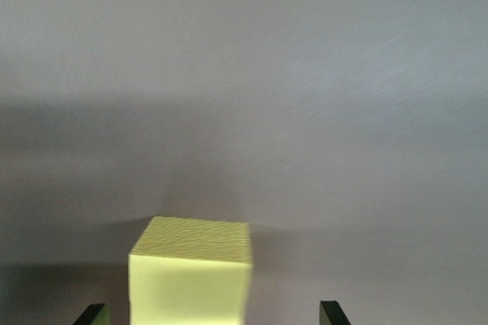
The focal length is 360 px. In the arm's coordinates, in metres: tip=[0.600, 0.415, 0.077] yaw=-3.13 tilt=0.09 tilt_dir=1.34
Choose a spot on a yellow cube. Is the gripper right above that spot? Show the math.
Yellow cube: at (189, 292)
Spot straight below the gripper: (217, 290)
Offset right in the picture ≈ -0.014 m
Offset up in the picture ≈ -0.001 m
Picture right, in the arm's axes = (cos(yaw), sin(yaw)) = (cos(-3.13), sin(-3.13)) = (-1.000, -0.012)
Picture up, in the arm's axes = (-sin(yaw), cos(yaw)) = (0.012, -1.000)
Move = offset right × picture right + offset up × picture up = -0.014 × (-1.000, -0.012) + (-0.001) × (0.012, -1.000) = (0.014, 0.001) m
New position = tip + move = (0.600, 0.415) + (0.014, 0.001) = (0.614, 0.416) m
Length of the move = √(0.014² + 0.001²) = 0.014 m
Lined up (within 0.02 m)? 0.014 < 0.02, so yes
